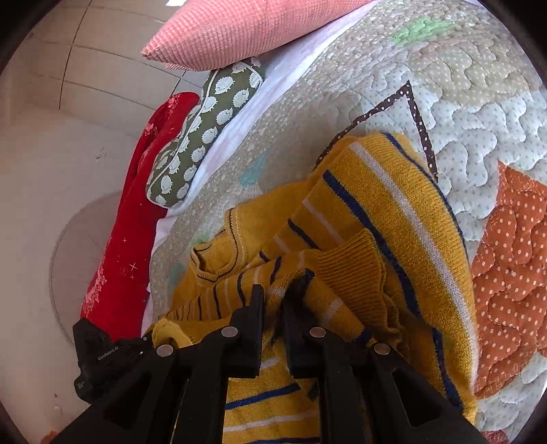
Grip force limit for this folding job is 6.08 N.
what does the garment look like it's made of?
soft knit fabric
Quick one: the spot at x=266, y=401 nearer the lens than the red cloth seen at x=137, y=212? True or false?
True
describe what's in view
A black gripper is over a crumpled mustard top with navy and pale stripes on a patchwork quilt, with pink, green-patterned and red cushions or fabric behind it.
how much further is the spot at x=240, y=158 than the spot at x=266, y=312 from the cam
The extra depth of the spot at x=240, y=158 over the spot at x=266, y=312 is 178 mm.
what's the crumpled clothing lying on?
It's lying on a quilted bed cover with patches on it.
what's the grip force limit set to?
The grip force limit is 6.08 N.
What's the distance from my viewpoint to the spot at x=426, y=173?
From the lens, the spot at x=426, y=173 is about 76 mm away.
